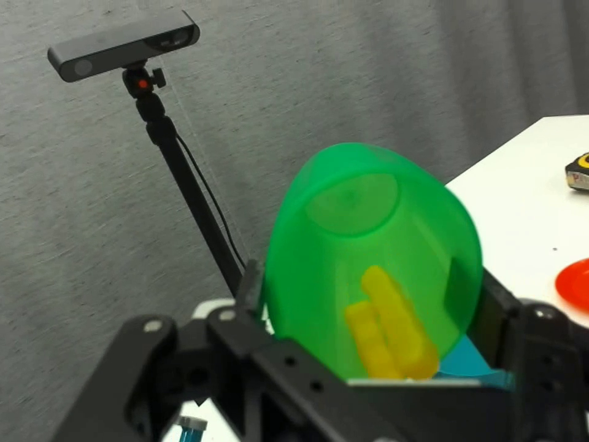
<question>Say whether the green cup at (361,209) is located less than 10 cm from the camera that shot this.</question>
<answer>No</answer>
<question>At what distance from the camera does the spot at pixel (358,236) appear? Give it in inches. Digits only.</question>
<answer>7.8</answer>
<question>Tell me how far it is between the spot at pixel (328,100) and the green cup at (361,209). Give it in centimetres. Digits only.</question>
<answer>100.0</answer>
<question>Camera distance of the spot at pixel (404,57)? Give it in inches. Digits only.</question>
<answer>49.4</answer>
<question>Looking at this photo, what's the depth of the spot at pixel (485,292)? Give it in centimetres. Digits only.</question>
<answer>13.9</answer>
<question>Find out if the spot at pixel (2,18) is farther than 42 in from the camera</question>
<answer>No</answer>
